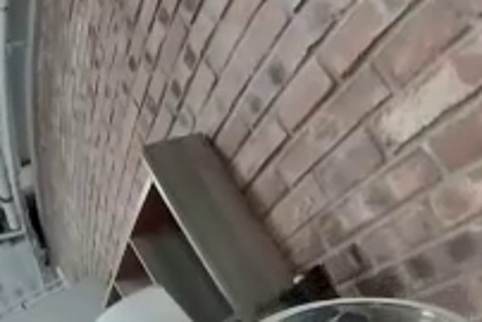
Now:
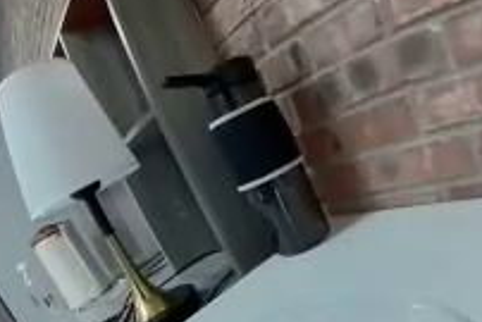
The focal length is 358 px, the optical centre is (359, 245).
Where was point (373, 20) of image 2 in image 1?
[421, 225]
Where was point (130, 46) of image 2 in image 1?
[204, 257]
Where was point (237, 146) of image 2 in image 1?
out of view
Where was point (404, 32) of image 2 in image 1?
[450, 233]
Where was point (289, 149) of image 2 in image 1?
out of view
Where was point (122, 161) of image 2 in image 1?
out of view
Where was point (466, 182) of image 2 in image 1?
out of view
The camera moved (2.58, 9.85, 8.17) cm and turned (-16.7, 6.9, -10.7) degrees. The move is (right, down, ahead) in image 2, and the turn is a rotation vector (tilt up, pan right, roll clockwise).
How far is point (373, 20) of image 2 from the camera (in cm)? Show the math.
Match in image 1: (421, 225)
Lens distortion: too large to triangulate
Depth by eye ≈ 34.9 cm
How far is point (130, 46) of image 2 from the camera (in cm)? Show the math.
Match in image 1: (204, 257)
Lens distortion: too large to triangulate
Depth by eye ≈ 40.0 cm
